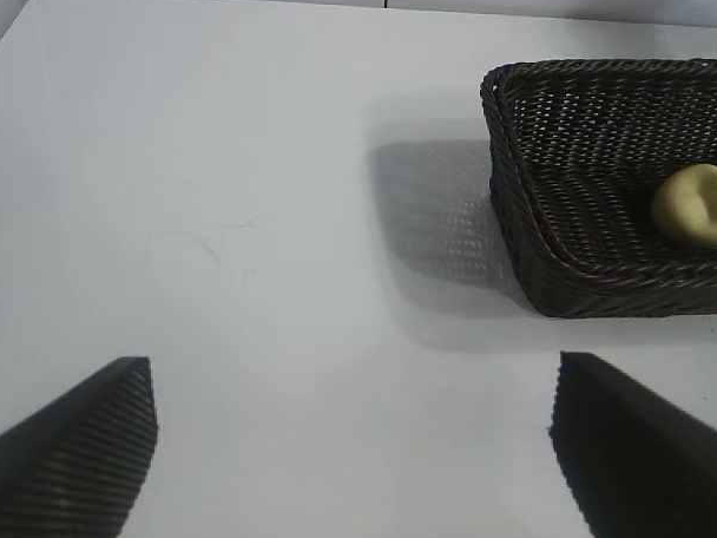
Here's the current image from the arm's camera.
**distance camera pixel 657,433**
9.2 cm, roughly.

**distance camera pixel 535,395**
39.3 cm, roughly.

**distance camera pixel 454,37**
65.1 cm, roughly.

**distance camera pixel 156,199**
47.7 cm, roughly.

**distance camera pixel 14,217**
45.4 cm, roughly.

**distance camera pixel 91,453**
9.3 cm, roughly.

